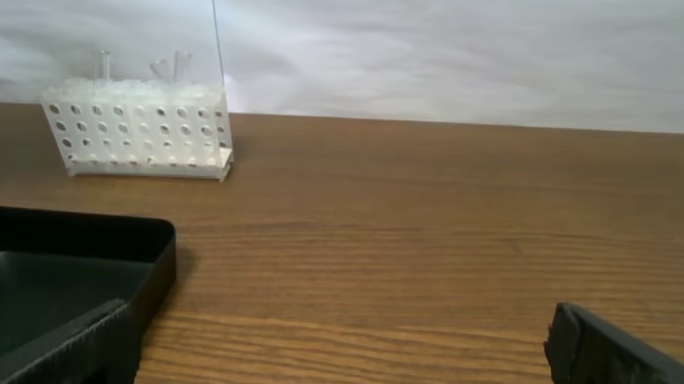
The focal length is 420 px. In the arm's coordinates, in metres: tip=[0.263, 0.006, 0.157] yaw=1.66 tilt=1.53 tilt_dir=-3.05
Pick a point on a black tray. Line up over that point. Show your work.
Black tray: at (29, 265)
Spot straight below the gripper: below the picture
Gap right in the picture ≈ -0.260 m
Gap up in the picture ≈ 0.197 m
Picture right, in the arm's axes = (cos(yaw), sin(yaw)) = (cos(1.66), sin(1.66)) = (-0.089, 0.996)
Picture up, in the arm's axes = (-sin(yaw), cos(yaw)) = (-0.996, -0.089)
Move = gap right · picture right + gap up · picture up = -0.260 · (-0.089, 0.996) + 0.197 · (-0.996, -0.089) = (-0.173, -0.276) m
Target = tip + move = (0.263, 0.006) + (-0.173, -0.276) = (0.090, -0.270) m
Length of the move = √((-0.173)² + (-0.276)²) = 0.326 m
Lined up before the move (within 0.02 m)? 0.326 ≥ 0.02, so no
